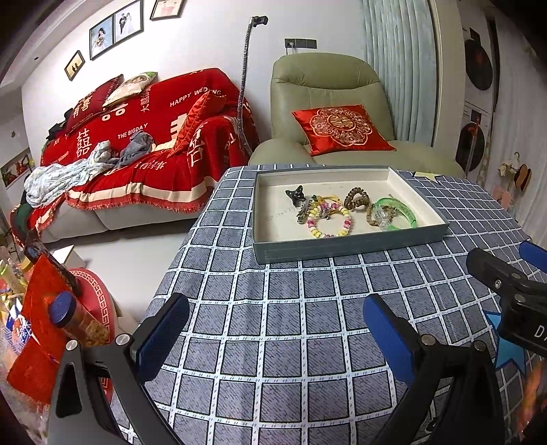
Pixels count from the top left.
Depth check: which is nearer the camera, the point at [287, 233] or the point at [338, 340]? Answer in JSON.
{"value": "point at [338, 340]"}
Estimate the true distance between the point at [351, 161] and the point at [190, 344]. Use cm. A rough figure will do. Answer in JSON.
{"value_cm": 80}
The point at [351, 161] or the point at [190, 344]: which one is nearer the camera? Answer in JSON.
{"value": "point at [190, 344]"}
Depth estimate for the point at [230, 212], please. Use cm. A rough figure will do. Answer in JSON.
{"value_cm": 35}
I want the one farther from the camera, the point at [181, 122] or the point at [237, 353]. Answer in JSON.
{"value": "point at [181, 122]"}
